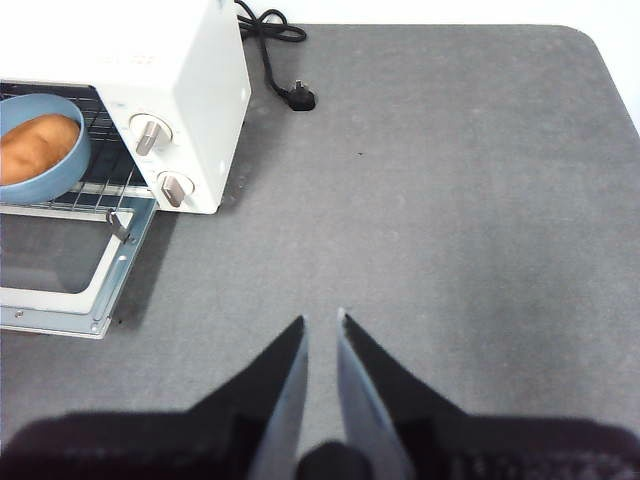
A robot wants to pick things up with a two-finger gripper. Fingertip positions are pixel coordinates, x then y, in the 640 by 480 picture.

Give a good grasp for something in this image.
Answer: [[291, 84], [313, 115]]

